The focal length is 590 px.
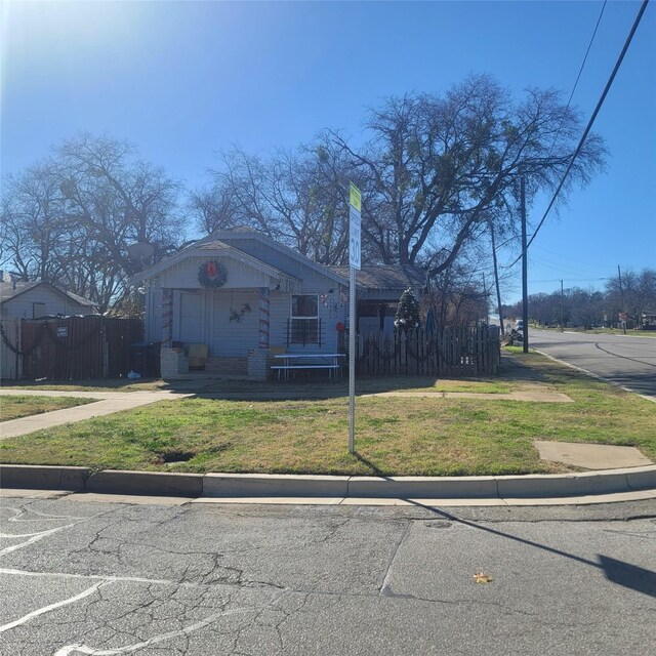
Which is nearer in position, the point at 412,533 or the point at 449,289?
the point at 412,533

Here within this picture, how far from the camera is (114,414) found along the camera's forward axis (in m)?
10.5

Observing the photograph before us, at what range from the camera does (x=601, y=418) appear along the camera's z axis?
9.57 metres

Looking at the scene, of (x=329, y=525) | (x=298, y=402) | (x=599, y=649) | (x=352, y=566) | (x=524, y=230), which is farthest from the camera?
(x=524, y=230)

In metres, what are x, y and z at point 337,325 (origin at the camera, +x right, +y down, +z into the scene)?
(0.31, -0.08, 18.66)

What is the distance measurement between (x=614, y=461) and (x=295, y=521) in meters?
3.84

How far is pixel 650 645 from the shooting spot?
316cm

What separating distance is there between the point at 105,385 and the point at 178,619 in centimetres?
1324

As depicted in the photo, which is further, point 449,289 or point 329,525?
point 449,289

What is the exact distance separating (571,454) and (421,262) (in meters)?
29.0

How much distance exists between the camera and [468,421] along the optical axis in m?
9.22

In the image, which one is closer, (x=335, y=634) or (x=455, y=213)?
(x=335, y=634)

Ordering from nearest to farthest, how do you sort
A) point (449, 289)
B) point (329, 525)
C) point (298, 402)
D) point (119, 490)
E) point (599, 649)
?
point (599, 649) < point (329, 525) < point (119, 490) < point (298, 402) < point (449, 289)

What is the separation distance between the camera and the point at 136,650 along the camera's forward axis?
10.5 ft

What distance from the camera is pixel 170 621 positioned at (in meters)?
3.49

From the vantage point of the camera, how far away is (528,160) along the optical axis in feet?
98.5

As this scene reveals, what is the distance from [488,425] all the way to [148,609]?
6285 millimetres

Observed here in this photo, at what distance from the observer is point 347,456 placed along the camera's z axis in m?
6.96

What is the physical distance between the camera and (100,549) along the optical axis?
4695 millimetres

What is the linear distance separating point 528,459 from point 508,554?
8.11ft

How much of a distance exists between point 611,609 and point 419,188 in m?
29.3

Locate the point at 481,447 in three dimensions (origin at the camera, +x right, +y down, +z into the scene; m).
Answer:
(1.91, 1.49, 7.32)

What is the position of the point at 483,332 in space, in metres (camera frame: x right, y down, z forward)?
(4.77, 0.14, 18.03)
